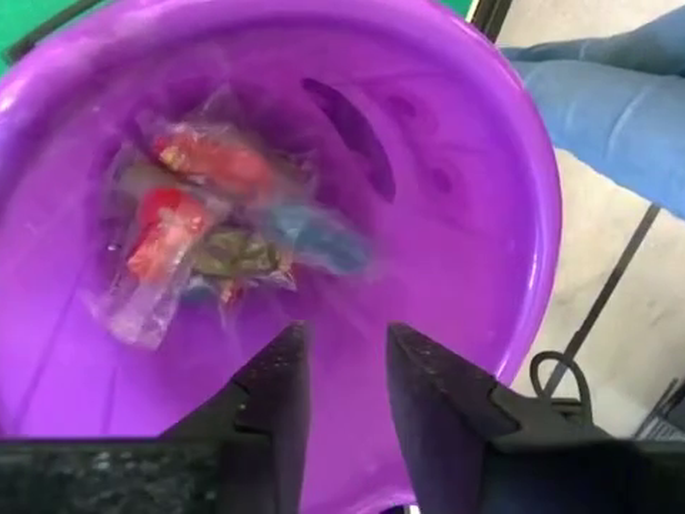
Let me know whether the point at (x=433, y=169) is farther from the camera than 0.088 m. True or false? true
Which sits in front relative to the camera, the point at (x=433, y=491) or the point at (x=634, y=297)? the point at (x=433, y=491)
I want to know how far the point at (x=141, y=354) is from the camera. ~0.173 m
